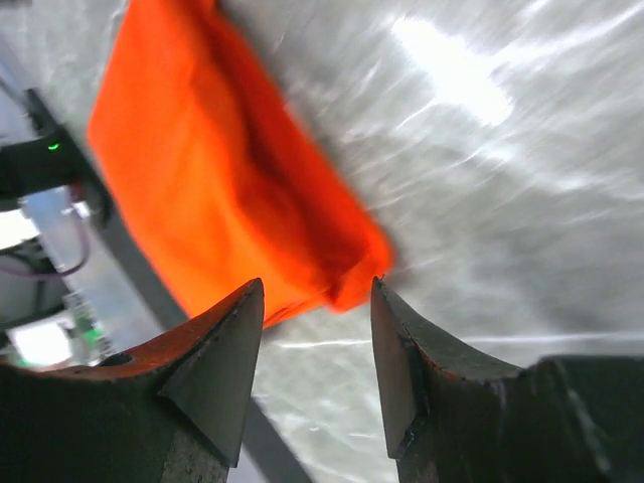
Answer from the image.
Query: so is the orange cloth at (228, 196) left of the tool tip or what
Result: yes
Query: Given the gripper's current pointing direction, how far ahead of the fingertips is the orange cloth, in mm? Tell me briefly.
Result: 63mm ahead.
